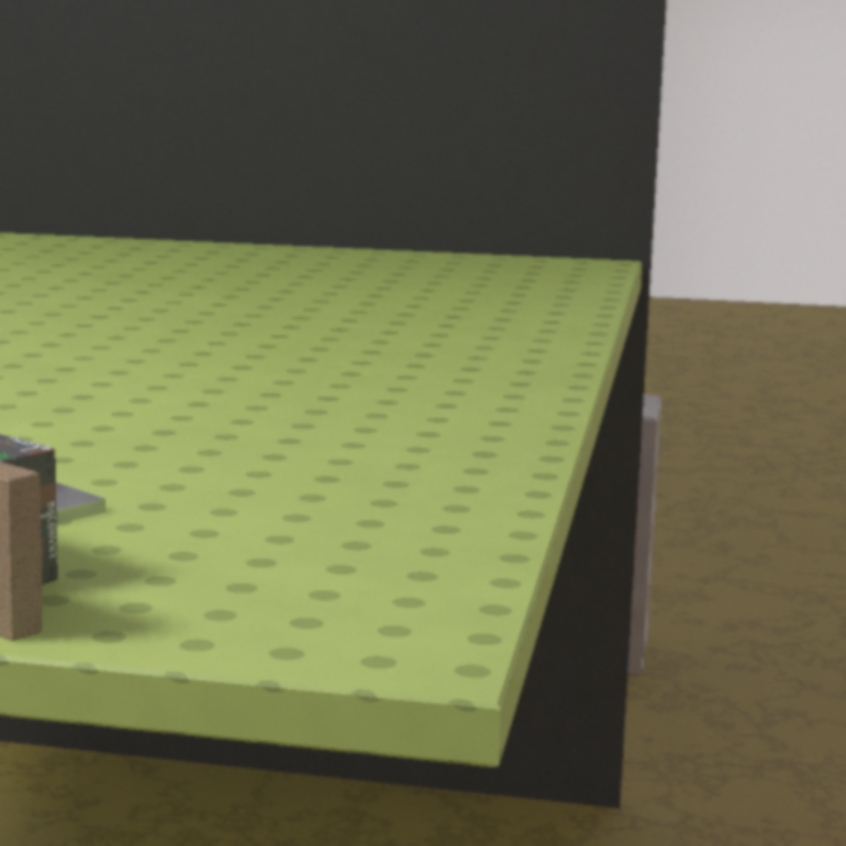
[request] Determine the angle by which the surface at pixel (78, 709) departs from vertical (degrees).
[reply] 0
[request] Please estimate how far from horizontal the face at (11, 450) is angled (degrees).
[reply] 2
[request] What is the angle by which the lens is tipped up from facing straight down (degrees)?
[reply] 76
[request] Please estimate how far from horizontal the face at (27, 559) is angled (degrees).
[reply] 90
